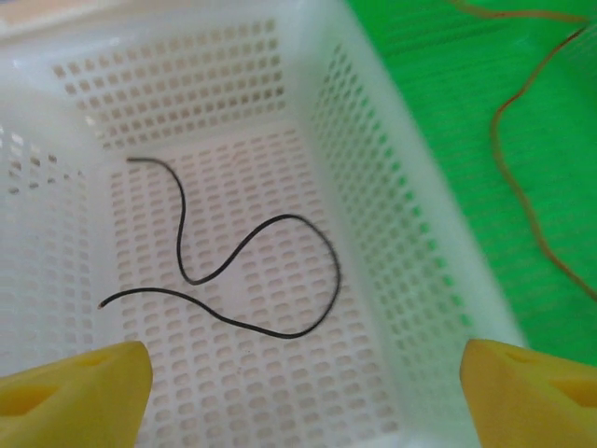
Query: How far left or right, up or down, and forward or back must the fingertips move to reach the green basket seen at (457, 64)? Use inches.
Result: Right 6.1 in / up 2.3 in / forward 12.9 in.
Query: Ignoring left-right and up-down, how far ahead of the fingers along the gripper's axis is the white basket seen at (268, 102)? Use inches.
Result: 10.6 in.
Query: For the white basket seen at (268, 102), what's the left/right correction for the gripper? Use inches.
Result: Left 1.2 in.
Query: on the wrist cam picture how far up or down is the white basket seen at (268, 102) from where the fingers aim
Use inches.
Result: Up 1.1 in.
